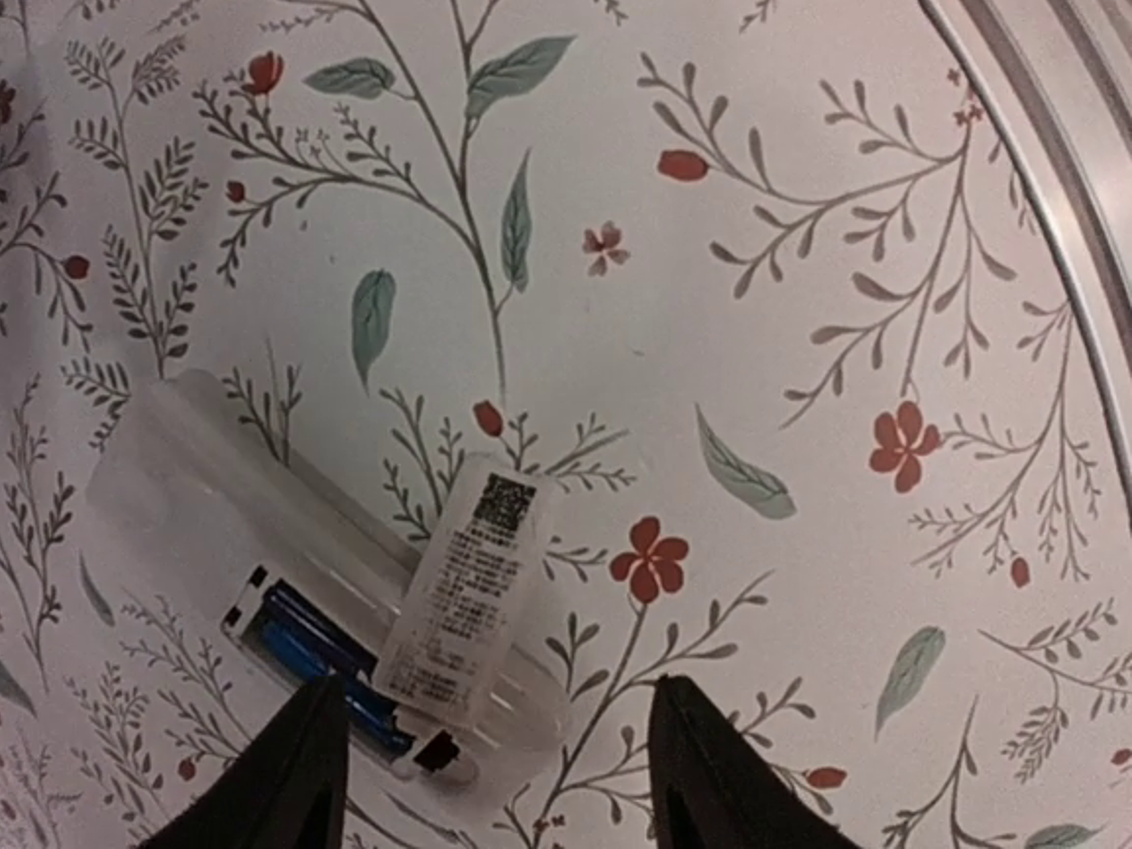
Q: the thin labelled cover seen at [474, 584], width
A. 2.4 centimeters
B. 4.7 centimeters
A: A
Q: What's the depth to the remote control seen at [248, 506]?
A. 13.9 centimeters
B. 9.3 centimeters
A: A
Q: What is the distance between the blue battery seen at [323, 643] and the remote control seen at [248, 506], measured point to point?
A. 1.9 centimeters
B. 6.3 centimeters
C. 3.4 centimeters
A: C
